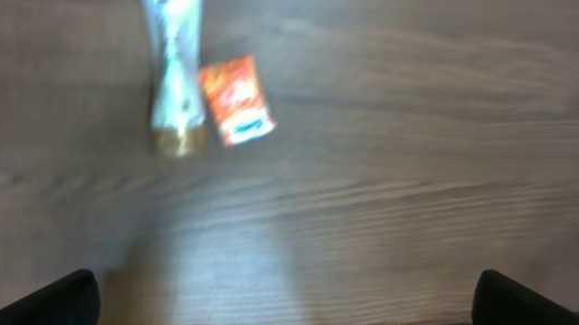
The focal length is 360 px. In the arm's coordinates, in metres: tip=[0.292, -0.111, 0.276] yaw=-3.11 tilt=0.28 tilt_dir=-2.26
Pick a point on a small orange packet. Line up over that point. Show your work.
Small orange packet: pixel (240, 108)
Spot straight below the gripper: (227, 134)
Gap right in the image ≈ 0.012 m
Gap up in the image ≈ 0.025 m
Image right, in the arm's axes = (cos(yaw), sin(yaw)) = (cos(-3.11), sin(-3.11)) = (-1.000, -0.032)
Image up, in the arm's axes = (-sin(yaw), cos(yaw)) = (0.032, -1.000)
Move = gap right · image right + gap up · image up = 0.012 · (-1.000, -0.032) + 0.025 · (0.032, -1.000) = (-0.011, -0.025) m
Goal = tip + move = (0.292, -0.111) + (-0.011, -0.025) = (0.281, -0.136) m
Length of the move = √((-0.011)² + (-0.025)²) = 0.027 m
Lined up before the move (within 0.02 m)? 0.027 ≥ 0.02, so no
